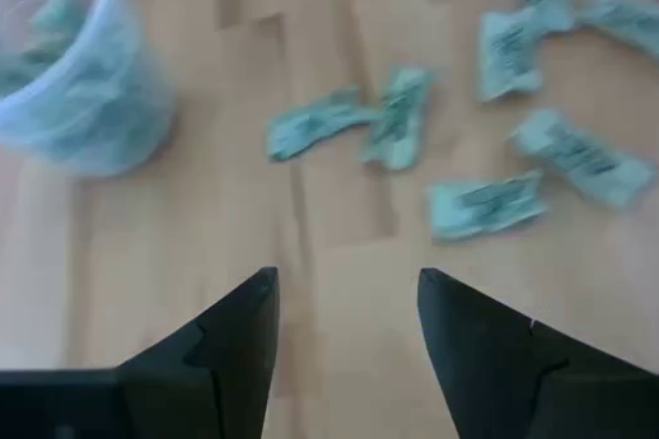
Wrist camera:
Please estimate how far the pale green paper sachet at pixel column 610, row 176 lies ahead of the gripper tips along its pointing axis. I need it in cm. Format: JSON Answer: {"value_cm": 7.8}
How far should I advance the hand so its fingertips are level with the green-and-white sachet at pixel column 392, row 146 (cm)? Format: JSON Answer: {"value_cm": 10.7}
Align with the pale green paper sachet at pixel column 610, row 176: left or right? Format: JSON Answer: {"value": "right"}
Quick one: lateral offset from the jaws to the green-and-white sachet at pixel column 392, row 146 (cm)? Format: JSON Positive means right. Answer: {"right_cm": 2.9}
